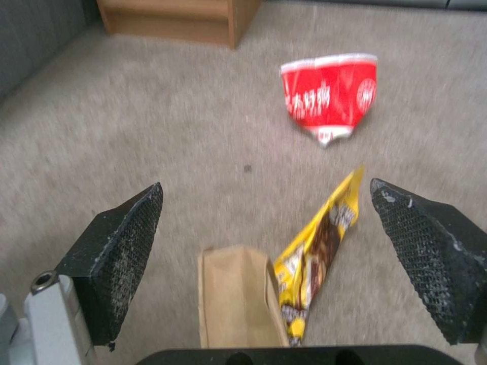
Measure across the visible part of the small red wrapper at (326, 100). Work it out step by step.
Real span: about 14.6 cm
Edge pixels: (286, 106), (375, 93)
Span in the image = sqrt((375 - 286)^2 + (106 - 93)^2) = 90 px
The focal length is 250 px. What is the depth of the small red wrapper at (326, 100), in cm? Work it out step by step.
Distance = focal length * real span / span in the image = 250 * 14.6 / 90 = 40.6 cm
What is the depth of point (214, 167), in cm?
38.6
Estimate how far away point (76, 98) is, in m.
0.497
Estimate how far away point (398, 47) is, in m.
0.568
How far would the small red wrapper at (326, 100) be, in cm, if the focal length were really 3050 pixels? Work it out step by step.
Distance = focal length * real span / span in the image = 3050 * 14.6 / 90 = 494.8 cm
